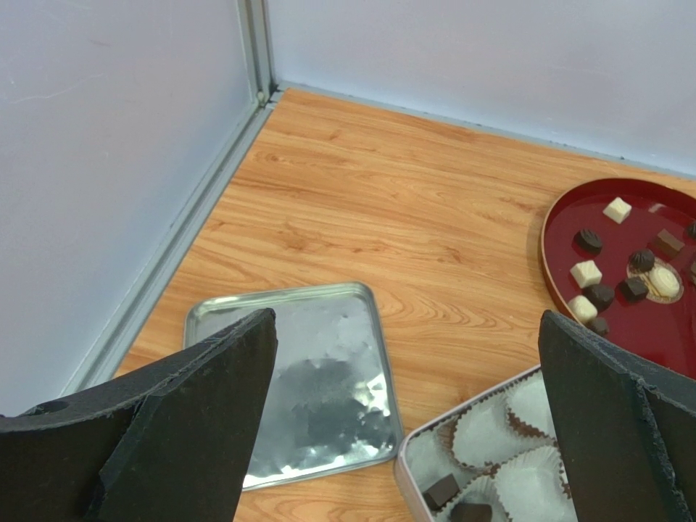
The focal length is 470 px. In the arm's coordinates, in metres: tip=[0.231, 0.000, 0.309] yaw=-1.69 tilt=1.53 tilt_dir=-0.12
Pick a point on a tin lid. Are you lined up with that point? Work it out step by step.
Tin lid: at (330, 430)
Where the gripper would land if lowered straight down: (362, 509)
Error right in the image ≈ -0.033 m
Error up in the image ≈ 0.063 m
Image right, in the arm's axes = (cos(yaw), sin(yaw)) = (cos(-1.69), sin(-1.69)) = (-0.119, -0.993)
Image up, in the arm's axes = (-sin(yaw), cos(yaw)) = (0.993, -0.119)
Move = error right × image right + error up × image up = -0.033 × (-0.119, -0.993) + 0.063 × (0.993, -0.119) = (0.066, 0.025) m
Target = tip + move = (0.231, 0.000) + (0.066, 0.025) = (0.297, 0.025) m
Length of the move = √(0.066² + 0.025²) = 0.071 m
Lined up (within 0.02 m)? 0.071 ≥ 0.02, so no
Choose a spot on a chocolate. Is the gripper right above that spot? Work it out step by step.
Chocolate: at (443, 490)
Where the gripper would land if lowered straight down: (362, 509)
Error right in the image ≈ 0.063 m
Error up in the image ≈ 0.012 m
Image right, in the arm's axes = (cos(yaw), sin(yaw)) = (cos(-1.69), sin(-1.69)) = (-0.119, -0.993)
Image up, in the arm's axes = (-sin(yaw), cos(yaw)) = (0.993, -0.119)
Move = error right × image right + error up × image up = 0.063 × (-0.119, -0.993) + 0.012 × (0.993, -0.119) = (0.004, -0.064) m
Target = tip + move = (0.231, 0.000) + (0.004, -0.064) = (0.235, -0.064) m
Length of the move = √(0.004² + (-0.064)²) = 0.064 m
Lined up (within 0.02 m)? 0.064 ≥ 0.02, so no
